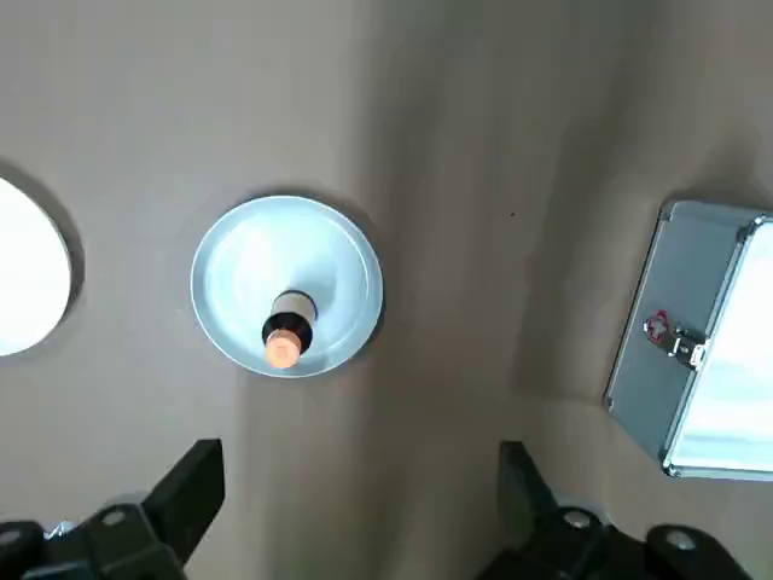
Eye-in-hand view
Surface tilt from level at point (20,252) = 6°
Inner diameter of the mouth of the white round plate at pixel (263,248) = 6.7 inches
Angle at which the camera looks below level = 72°
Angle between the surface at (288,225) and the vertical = 85°
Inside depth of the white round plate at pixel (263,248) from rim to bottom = 0.5 inches
